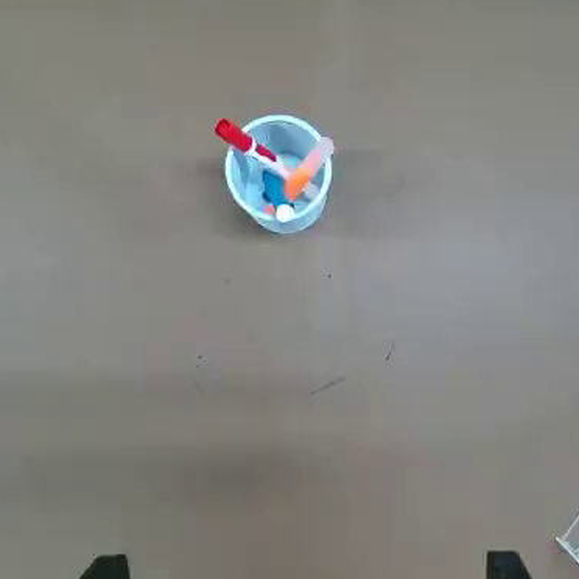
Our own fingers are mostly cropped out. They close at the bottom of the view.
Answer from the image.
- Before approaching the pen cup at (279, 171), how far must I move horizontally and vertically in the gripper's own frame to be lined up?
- left: 5.4 cm, up: 16.3 cm
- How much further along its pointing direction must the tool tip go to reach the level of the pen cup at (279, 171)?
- 40.0 cm
